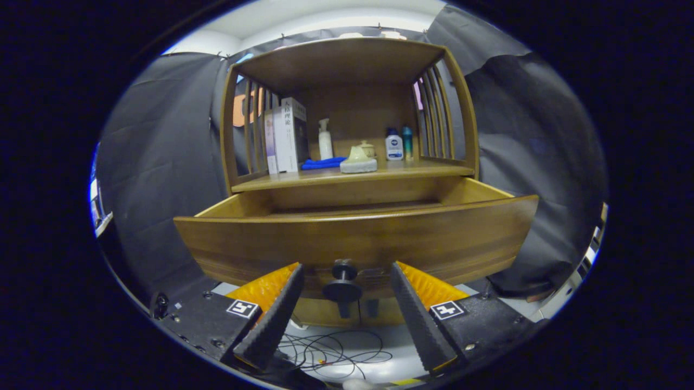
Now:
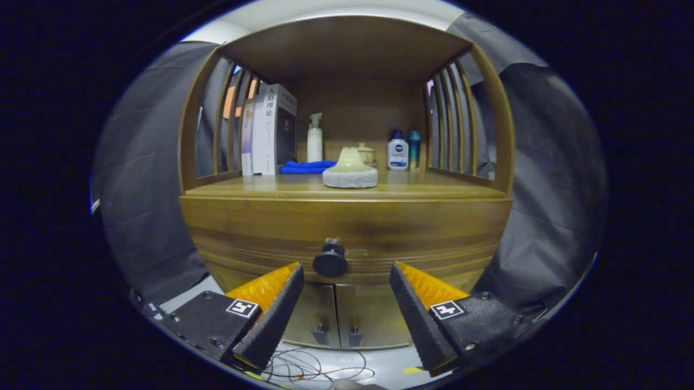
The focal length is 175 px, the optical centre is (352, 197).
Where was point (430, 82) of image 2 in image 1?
[416, 84]
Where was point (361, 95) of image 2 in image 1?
[359, 99]
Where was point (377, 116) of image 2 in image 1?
[374, 117]
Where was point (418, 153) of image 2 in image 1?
[411, 145]
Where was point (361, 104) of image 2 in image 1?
[359, 107]
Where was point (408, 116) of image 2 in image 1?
[401, 115]
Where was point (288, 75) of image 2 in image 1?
[295, 87]
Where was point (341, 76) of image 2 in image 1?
[339, 83]
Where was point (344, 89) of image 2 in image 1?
[343, 95]
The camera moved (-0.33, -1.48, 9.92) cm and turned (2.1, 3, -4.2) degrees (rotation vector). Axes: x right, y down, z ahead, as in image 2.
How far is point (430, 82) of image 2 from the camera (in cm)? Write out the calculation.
Match in image 1: (416, 84)
Lens distortion: too large to triangulate
Depth ~ 42.6 cm
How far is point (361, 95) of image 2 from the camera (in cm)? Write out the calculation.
Match in image 1: (359, 99)
Lens distortion: too large to triangulate
Depth ~ 48.7 cm
